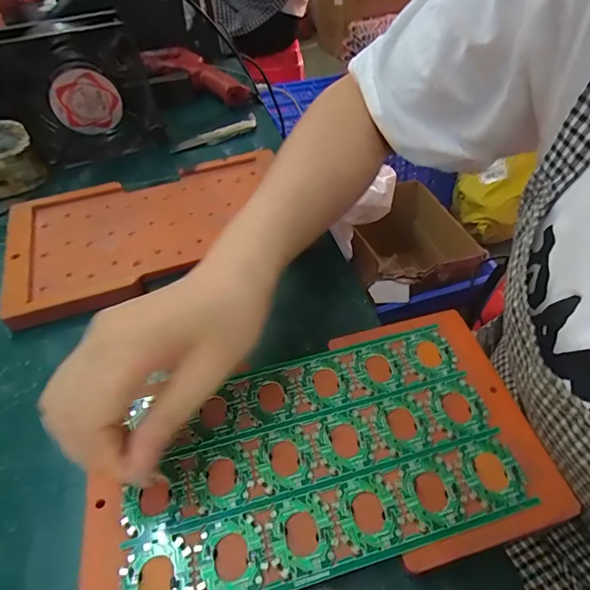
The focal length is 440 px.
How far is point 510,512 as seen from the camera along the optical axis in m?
0.210

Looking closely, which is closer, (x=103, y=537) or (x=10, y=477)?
(x=103, y=537)

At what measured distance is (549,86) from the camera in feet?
0.735

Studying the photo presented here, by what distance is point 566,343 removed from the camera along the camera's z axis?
201 mm

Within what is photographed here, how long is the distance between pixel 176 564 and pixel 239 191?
309 millimetres

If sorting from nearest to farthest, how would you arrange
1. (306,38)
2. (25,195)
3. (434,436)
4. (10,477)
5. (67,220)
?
(434,436), (10,477), (67,220), (25,195), (306,38)

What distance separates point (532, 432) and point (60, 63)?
0.485m

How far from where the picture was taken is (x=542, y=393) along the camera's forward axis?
0.202 metres

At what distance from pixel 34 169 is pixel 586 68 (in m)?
0.461

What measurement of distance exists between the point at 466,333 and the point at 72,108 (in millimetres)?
409

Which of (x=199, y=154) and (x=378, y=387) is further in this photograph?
(x=199, y=154)

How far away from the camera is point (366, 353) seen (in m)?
0.281

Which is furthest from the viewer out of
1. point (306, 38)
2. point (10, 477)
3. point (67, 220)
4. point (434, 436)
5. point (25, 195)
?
point (306, 38)

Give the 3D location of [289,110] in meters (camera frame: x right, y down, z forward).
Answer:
(-0.011, -0.522, 1.266)

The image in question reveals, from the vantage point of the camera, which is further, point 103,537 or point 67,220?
point 67,220

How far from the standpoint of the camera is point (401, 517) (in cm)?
21.4

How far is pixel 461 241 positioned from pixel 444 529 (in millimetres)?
1092

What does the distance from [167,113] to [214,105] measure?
0.055 meters

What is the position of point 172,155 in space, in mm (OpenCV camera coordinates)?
(-128, -148, 488)

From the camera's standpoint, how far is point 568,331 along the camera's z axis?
0.200m

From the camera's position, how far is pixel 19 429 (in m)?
0.285

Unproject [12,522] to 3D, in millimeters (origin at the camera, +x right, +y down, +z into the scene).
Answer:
(-148, 120, 247)

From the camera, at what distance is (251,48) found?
4.358 feet
